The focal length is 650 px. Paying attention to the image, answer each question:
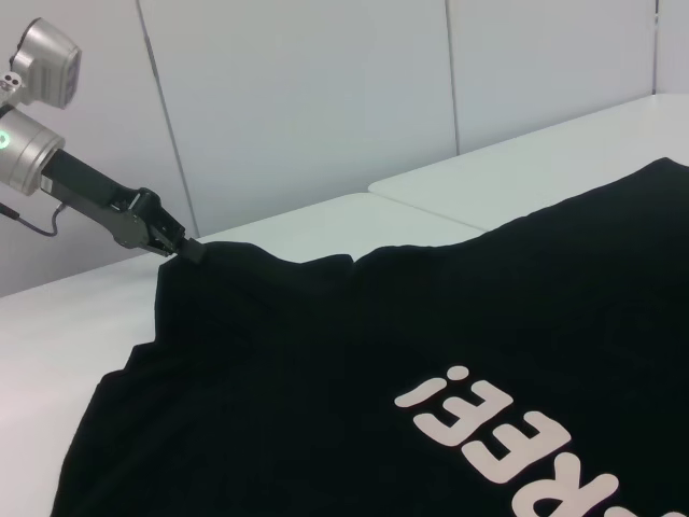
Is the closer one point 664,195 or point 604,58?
point 664,195

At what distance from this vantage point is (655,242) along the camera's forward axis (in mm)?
552

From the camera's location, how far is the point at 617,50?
102.0cm

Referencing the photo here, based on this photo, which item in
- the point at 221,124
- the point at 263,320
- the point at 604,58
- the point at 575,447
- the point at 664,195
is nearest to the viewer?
the point at 575,447

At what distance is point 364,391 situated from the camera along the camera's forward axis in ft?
1.338

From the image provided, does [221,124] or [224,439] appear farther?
[221,124]

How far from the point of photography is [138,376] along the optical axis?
457 mm

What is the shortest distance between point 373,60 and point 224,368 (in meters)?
0.530

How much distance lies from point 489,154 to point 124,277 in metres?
0.517

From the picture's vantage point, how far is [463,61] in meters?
0.910

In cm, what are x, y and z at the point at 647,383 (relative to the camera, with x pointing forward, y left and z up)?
(37.4, -16.8, -7.0)

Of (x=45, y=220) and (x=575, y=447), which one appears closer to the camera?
(x=575, y=447)

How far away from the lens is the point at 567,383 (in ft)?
1.259

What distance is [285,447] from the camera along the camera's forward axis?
1.211 feet

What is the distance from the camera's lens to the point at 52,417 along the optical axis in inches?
17.71

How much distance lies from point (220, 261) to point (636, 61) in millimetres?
804

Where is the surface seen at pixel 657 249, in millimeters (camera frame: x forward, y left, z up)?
(540, -251, 9)

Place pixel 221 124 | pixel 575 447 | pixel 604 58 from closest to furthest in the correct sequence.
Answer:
pixel 575 447
pixel 221 124
pixel 604 58

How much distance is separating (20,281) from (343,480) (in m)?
0.559

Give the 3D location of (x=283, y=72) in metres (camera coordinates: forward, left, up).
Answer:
(0.807, 0.083, 0.231)

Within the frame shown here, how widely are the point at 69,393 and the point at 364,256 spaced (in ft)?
0.888

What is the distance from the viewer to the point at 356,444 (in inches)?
14.28

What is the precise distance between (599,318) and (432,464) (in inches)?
7.21
